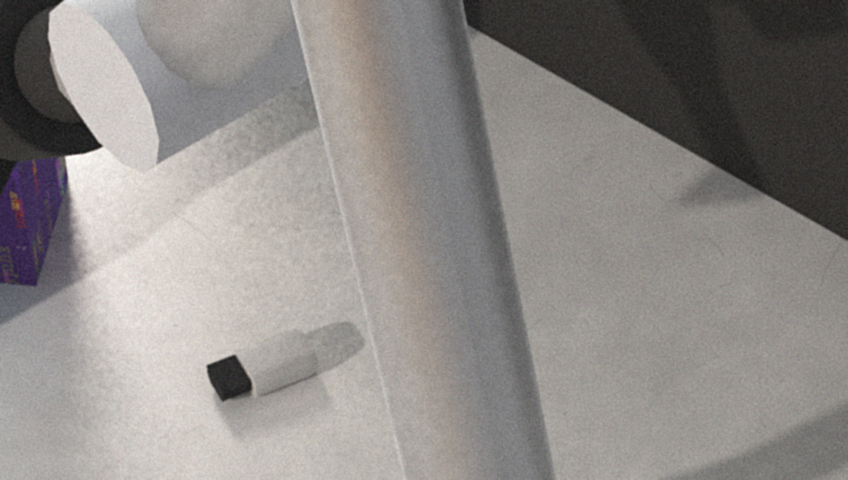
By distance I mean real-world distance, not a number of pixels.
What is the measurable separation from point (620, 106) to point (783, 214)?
0.126 metres

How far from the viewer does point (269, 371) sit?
1.590m

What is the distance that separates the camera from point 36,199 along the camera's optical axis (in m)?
1.636

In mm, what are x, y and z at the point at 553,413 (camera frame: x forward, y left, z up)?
(1589, -71, -96)

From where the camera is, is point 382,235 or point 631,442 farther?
point 631,442

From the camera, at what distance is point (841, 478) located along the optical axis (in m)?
1.556

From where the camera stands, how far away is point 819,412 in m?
1.587

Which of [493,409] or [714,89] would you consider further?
[714,89]

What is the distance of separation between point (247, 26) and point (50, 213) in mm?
634

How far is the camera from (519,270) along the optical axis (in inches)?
65.42

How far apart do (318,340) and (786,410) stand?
0.869ft

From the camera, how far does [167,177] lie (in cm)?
171.5

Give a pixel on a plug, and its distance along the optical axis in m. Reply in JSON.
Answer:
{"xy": [264, 365], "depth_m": 1.592}

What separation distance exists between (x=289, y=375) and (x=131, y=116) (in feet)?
1.549

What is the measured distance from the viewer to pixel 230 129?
1.743 metres

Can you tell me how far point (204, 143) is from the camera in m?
1.735

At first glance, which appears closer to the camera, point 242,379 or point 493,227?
point 493,227

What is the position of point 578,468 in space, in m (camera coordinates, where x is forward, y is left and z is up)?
(1.562, -0.084, -0.124)
